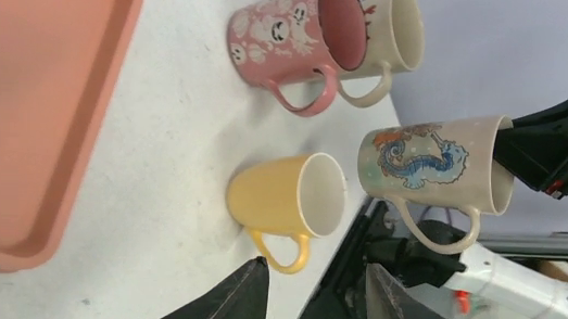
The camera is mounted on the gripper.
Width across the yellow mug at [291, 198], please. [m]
around 0.111 meters

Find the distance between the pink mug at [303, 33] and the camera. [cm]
around 37.8 centimeters

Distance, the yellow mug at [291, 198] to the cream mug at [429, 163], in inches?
around 5.1 inches

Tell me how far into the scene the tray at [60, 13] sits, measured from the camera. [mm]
around 289 millimeters

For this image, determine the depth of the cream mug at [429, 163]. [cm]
around 39.1 centimeters

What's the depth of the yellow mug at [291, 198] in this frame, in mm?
around 372 millimeters

